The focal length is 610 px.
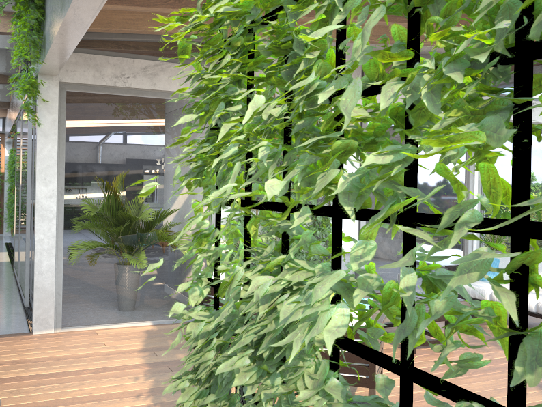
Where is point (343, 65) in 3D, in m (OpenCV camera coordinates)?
(0.11, -0.20, 0.88)

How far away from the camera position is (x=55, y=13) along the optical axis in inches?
181

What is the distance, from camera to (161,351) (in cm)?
579

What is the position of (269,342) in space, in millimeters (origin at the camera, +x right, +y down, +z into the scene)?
(-2, 272, 1192)

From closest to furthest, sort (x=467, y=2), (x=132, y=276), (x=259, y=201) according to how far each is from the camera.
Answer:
(x=467, y=2) < (x=259, y=201) < (x=132, y=276)

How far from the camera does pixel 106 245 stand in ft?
21.8

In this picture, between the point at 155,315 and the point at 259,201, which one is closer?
the point at 259,201

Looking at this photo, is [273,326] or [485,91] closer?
[485,91]

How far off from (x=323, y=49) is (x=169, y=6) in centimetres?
466

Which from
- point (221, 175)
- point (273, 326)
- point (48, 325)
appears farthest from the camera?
point (48, 325)

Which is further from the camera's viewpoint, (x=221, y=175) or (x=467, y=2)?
(x=221, y=175)

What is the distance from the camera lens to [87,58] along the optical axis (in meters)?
6.43

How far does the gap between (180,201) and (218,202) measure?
5.51m

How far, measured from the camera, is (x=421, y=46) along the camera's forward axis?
3.46ft

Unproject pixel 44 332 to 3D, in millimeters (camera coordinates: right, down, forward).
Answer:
(-2379, 1355, 6340)

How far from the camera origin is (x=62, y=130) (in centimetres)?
636

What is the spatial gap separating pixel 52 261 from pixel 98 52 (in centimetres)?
228

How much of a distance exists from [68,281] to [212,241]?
5357 mm

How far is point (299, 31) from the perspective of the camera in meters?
1.11

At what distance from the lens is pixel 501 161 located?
29.8ft

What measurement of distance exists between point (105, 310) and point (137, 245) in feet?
2.57

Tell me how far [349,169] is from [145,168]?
106 inches

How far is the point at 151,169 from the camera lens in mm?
6820
